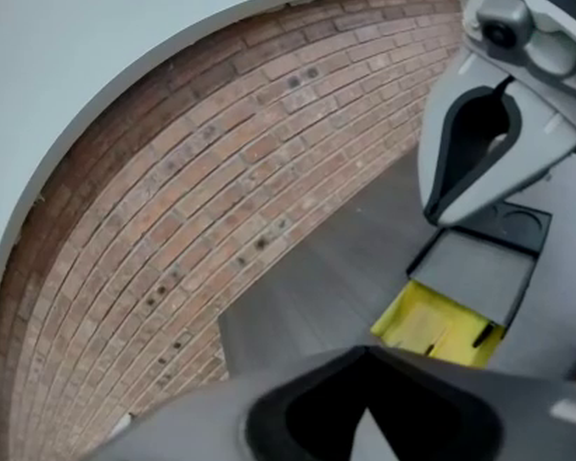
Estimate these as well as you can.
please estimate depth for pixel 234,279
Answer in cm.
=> 75.2 cm
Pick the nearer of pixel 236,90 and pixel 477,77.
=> pixel 477,77
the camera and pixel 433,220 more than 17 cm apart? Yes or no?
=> no
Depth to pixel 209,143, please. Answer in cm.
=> 59.4 cm
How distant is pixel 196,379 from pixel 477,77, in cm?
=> 117.5 cm
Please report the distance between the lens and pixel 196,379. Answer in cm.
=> 82.9 cm
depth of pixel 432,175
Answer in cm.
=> 11.5 cm
